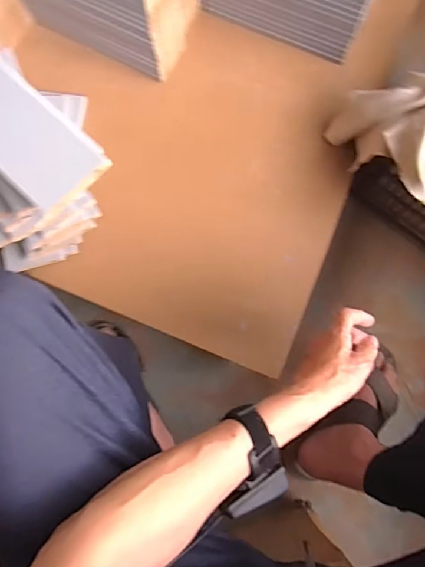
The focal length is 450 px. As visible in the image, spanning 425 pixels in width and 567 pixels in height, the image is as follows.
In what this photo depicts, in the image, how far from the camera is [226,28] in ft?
2.568

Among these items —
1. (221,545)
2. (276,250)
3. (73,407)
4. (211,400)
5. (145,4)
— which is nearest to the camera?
(73,407)

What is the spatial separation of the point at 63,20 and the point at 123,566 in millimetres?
775

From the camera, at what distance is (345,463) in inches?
27.12

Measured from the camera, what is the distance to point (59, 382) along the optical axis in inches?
15.45

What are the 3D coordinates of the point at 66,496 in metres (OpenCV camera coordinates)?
(-0.114, 0.166, 0.382)

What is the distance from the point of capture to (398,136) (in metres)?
0.624

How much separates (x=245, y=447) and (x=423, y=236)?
60.8 centimetres

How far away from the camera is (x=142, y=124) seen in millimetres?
781

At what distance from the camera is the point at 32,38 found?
76.7 cm

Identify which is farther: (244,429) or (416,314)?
(416,314)

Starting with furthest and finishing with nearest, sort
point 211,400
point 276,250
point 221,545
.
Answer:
point 211,400
point 276,250
point 221,545

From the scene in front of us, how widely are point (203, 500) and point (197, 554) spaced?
85mm

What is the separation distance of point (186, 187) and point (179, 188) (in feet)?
0.041

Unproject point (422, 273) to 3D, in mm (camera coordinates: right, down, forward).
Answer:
(391, -22, 829)

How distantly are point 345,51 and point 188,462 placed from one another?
685 millimetres

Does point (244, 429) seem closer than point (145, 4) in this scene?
Yes

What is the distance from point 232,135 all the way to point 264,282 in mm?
262

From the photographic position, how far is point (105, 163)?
18.30 inches

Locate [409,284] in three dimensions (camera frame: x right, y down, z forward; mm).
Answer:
(364, -2, 828)

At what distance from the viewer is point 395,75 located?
809 mm

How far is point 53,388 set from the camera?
15.29 inches
